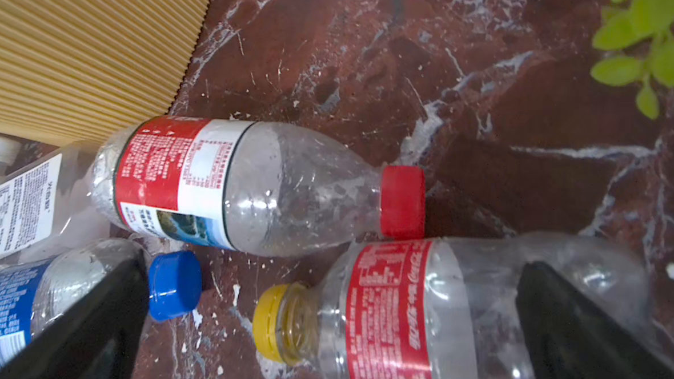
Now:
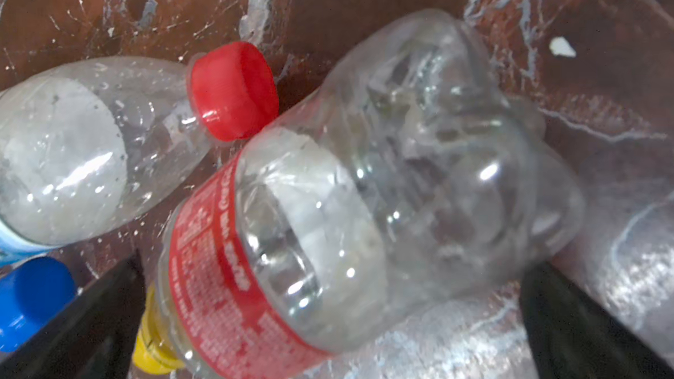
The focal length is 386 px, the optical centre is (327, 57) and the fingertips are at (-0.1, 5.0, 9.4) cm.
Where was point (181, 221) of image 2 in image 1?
[363, 266]
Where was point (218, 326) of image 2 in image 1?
[376, 358]
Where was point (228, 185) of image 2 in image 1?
[419, 267]
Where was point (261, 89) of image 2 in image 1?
[425, 203]
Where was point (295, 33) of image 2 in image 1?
[447, 167]
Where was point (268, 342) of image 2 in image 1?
out of view
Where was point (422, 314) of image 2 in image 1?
out of view
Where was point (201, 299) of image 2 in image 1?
[371, 331]
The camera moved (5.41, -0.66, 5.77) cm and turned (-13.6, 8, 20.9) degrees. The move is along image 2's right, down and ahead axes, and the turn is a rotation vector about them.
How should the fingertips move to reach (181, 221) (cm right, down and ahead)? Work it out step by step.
Same point in image 1: (363, 266)
Lens distortion: small
Without the rotation = (363, 266) rotated by (13.6, -8, -20.9) degrees = (359, 145)
Shift in x = 359 - 181 = 178 px
Pixels from centre = 359 - 327 = 32 px
Depth = (focal length · move right - pixels from centre · move ahead) / shift = (386 · 5.41 - 32 · 5.77) / 178 = (2088.26 - 184.64) / 178 = 1903.62 / 178 = 10.7 cm
Right of the camera ≈ -4.0 cm
Down from the camera ≈ 4.2 cm
Offset = (right, down, depth) - fingertips = (-4.0, 4.2, 10.7) - (-0.1, 5.0, 9.4) = (-3.9, -0.8, 1.3) cm
Between the fingers? no
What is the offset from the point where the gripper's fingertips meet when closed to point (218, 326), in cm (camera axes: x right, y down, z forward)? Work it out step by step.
Same point in image 1: (376, 358)
Lens distortion: small
Without the rotation = (376, 358) rotated by (13.6, -8, -20.9) degrees = (393, 207)
Shift in x = 393 - 218 = 175 px
Pixels from centre = 393 - 327 = 66 px
Depth = (focal length · move right - pixels from centre · move ahead) / shift = (386 · 5.41 - 66 · 5.77) / 175 = (2088.26 - 380.82) / 175 = 1707.44 / 175 = 9.8 cm
Right of the camera ≈ -2.7 cm
Down from the camera ≈ 6.4 cm
Offset = (right, down, depth) - fingertips = (-2.7, 6.4, 9.8) - (-0.1, 5.0, 9.4) = (-2.6, 1.4, 0.4) cm
Between the fingers? maybe
